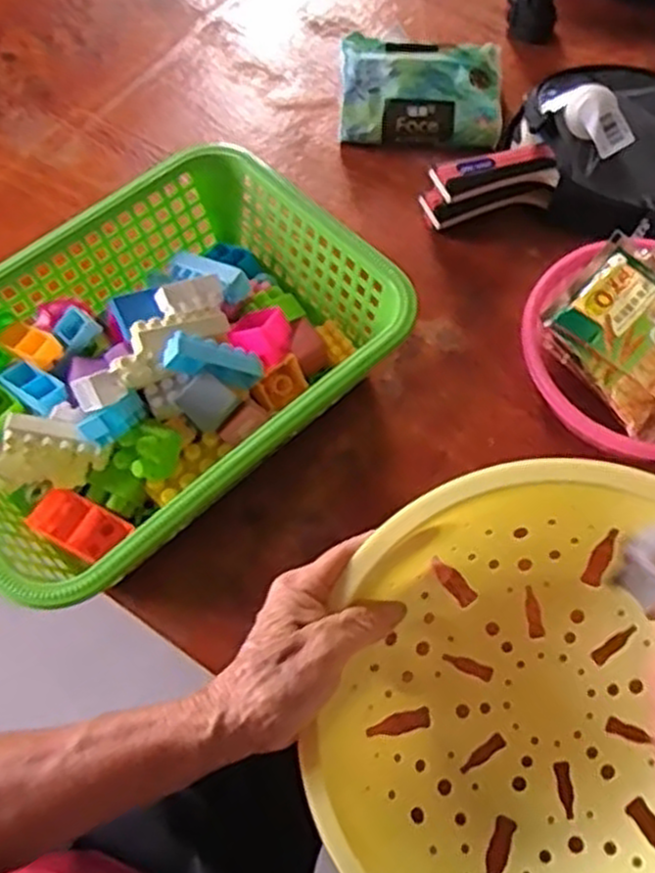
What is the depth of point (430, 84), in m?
0.627
